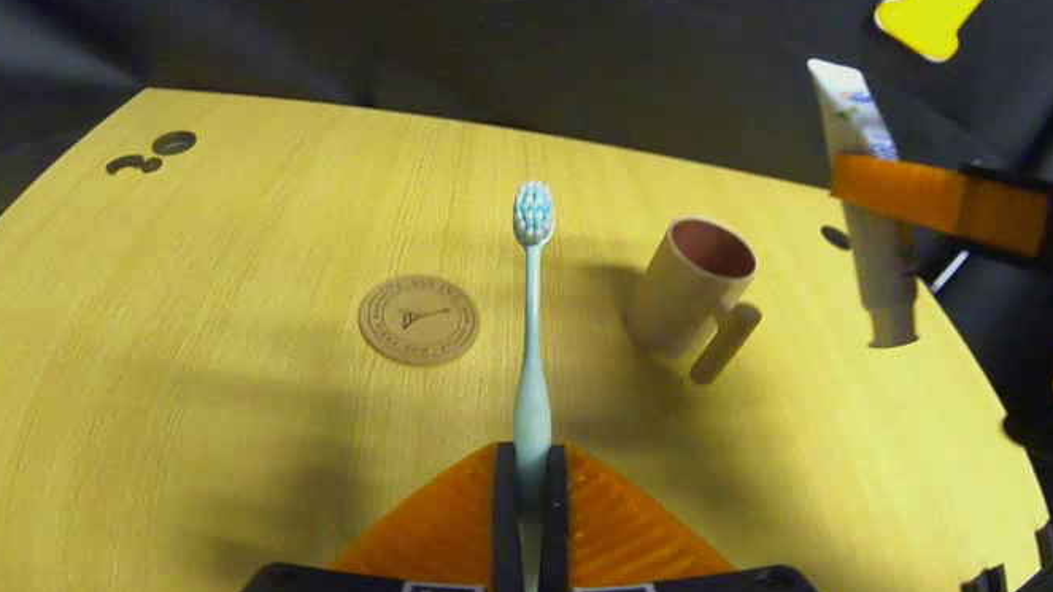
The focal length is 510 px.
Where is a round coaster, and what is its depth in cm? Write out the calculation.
Location: (421, 316)
Opposite edges: (359, 319), (478, 319)
Apparent size = 478 - 359 = 119 px
Actual size ≈ 8.8 cm
Distance = focal length * actual size / apparent size = 510 * 8.8 / 119 = 37.7 cm
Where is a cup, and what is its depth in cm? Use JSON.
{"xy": [698, 276], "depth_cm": 32.4}
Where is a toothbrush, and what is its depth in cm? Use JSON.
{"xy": [534, 197], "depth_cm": 16.9}
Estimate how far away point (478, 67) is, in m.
0.540
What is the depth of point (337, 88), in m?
0.546
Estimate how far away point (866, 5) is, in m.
0.455
